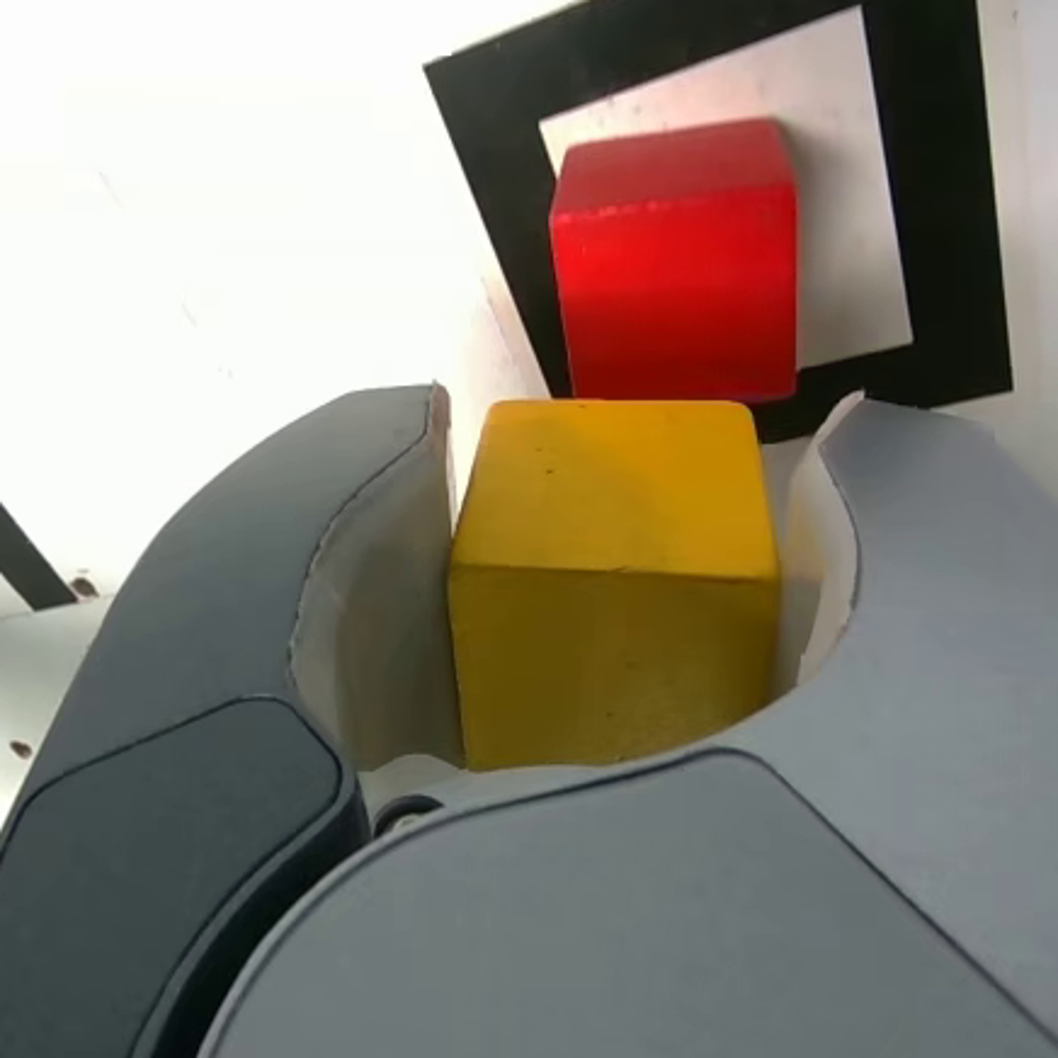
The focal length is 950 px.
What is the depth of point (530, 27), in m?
0.180
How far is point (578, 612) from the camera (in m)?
0.112
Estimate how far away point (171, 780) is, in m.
0.070
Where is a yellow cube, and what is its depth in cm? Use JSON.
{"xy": [615, 573], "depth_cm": 10.9}
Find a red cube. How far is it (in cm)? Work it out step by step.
Pixel: (675, 222)
Opposite edges: (554, 259), (797, 259)
Apparent span = 797 - 554 = 243 px
True span ≈ 4.0 cm
Depth = focal length × true span / apparent span = 950 × 4.0 / 243 = 15.6 cm
